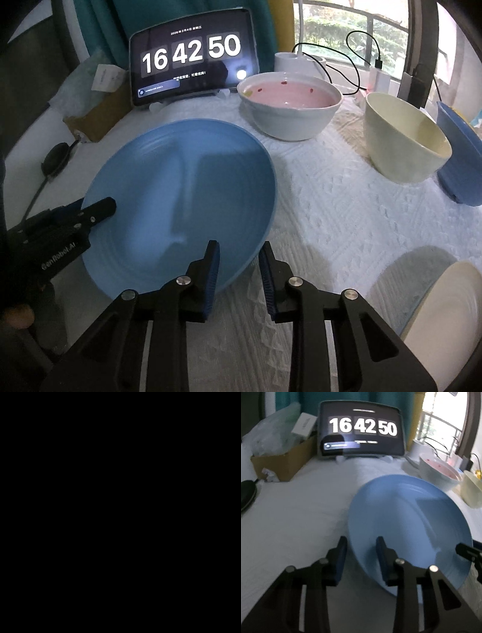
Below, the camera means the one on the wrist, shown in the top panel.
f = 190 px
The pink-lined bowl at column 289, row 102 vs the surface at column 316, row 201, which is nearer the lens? surface at column 316, row 201
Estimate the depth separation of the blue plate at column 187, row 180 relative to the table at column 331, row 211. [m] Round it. 0.03
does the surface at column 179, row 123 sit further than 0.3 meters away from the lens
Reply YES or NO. NO
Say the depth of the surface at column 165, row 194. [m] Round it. 0.17
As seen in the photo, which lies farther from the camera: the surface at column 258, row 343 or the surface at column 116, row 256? surface at column 116, row 256
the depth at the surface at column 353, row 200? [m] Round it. 0.15
